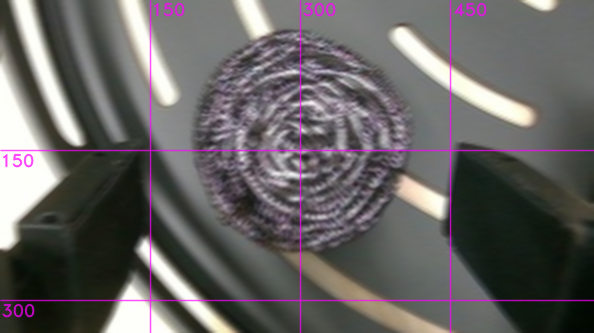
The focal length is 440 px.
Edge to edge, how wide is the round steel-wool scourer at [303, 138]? 0.058 meters
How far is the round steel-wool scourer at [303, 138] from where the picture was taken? 0.111 meters
